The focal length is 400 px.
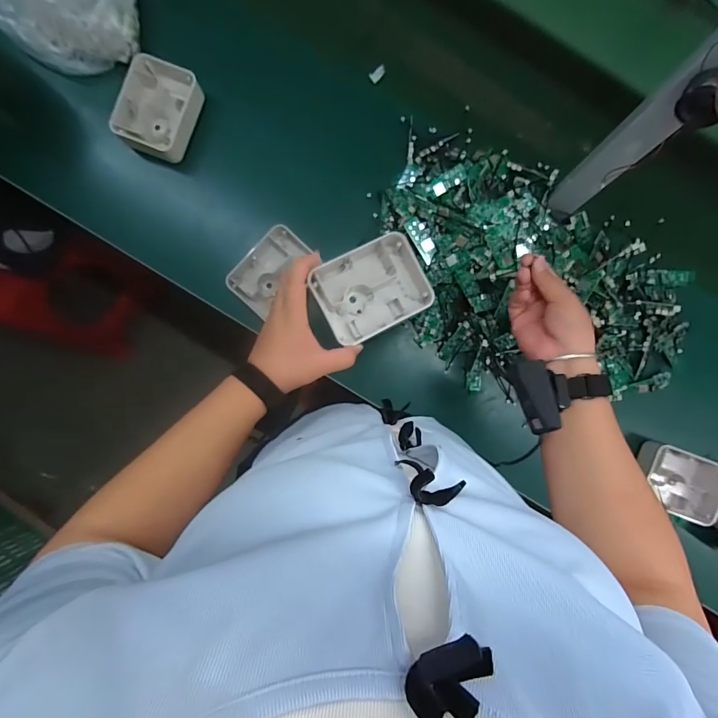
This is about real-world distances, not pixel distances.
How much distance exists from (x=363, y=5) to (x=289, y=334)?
568 millimetres

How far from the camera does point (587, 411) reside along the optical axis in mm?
386

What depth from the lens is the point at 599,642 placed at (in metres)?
0.188

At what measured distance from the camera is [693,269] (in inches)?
25.37

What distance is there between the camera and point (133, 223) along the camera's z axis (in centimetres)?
70.5

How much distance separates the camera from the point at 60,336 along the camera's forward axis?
109.9 centimetres

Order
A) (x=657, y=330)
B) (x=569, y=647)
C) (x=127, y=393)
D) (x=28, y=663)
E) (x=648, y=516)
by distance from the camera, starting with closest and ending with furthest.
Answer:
(x=28, y=663)
(x=569, y=647)
(x=648, y=516)
(x=657, y=330)
(x=127, y=393)

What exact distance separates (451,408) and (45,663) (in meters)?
0.637

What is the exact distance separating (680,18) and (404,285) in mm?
714

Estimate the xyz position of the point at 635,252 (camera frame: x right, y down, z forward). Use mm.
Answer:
(403, -154, 578)

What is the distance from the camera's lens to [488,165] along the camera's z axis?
61.9 cm

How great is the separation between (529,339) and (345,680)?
0.371 metres

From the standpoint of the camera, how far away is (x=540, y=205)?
0.613 metres

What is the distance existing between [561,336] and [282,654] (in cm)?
38.0

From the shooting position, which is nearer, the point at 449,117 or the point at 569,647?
the point at 569,647

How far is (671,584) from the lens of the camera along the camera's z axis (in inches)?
12.31

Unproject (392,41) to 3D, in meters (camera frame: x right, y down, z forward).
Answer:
(0.055, -0.502, 0.660)

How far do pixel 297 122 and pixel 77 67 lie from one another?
330mm

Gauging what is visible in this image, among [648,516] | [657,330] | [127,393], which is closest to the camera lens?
[648,516]

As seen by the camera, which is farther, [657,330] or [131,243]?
[131,243]

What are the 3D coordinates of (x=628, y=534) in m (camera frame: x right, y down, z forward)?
(0.234, 0.152, 0.332)

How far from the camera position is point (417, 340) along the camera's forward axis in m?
0.645
